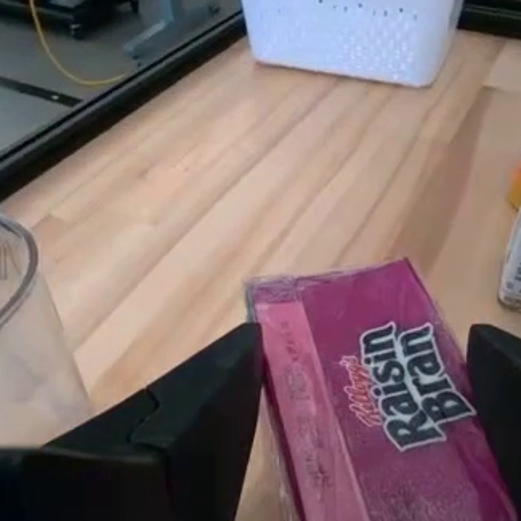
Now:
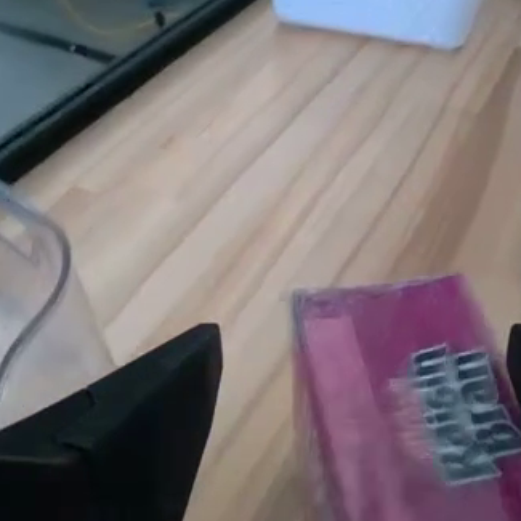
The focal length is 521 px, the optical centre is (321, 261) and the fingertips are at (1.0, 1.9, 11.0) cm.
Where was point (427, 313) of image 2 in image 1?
[376, 296]
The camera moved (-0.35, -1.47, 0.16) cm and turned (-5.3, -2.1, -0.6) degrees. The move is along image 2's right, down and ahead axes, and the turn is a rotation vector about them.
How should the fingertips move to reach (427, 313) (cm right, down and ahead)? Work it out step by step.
Match in image 1: (376, 296)
Lens distortion: small
With the camera's turn undone = (376, 296) rotated by (5.3, 2.1, 0.6) degrees = (395, 248)
Shift in y = 248 − 313 = -65 px
Pixels from centre = 248 − 261 = -13 px
Depth = (focal length × move down − pixels from centre × move ahead) ÷ shift = (521 × (-1.47) − (-13) × 0.16) ÷ (-65) = (-765.87 − (-2.08)) ÷ (-65) = -763.79 ÷ (-65) = 11.8 cm
Right of the camera = (x − centre x) × depth ÷ focal length = (427 − 321) × 11.8 ÷ 521 = 2.4 cm
Down from the camera = (y − centre y) × depth ÷ focal length = (313 − 261) × 11.8 ÷ 521 = 1.2 cm
Offset = (right, down, depth) − fingertips = (2.4, 1.2, 11.8) − (1.0, 1.9, 11.0) = (1.4, -0.7, 0.8) cm
Is that point where the fingertips would close? maybe
